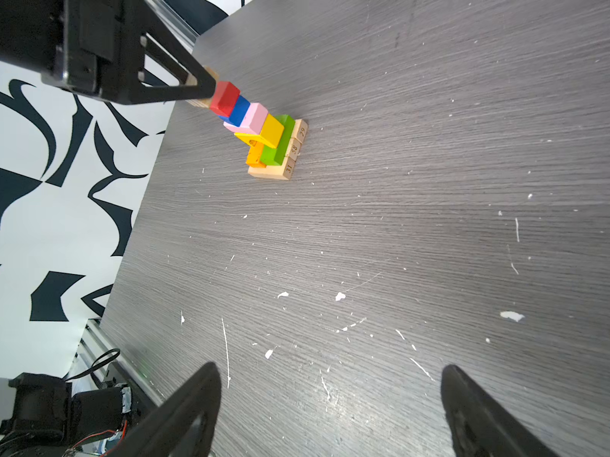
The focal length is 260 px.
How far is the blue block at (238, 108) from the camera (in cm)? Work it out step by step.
True span: about 3.1 cm
Opposite edges: (228, 122), (246, 100)
Apparent span = sqrt((246 - 228)^2 + (122 - 100)^2) = 28 px
Distance from the camera = focal length * true span / apparent span = 260 * 3.1 / 28 = 28.8 cm
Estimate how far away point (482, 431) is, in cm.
6.9
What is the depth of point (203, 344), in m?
0.355
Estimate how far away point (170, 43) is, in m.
0.188
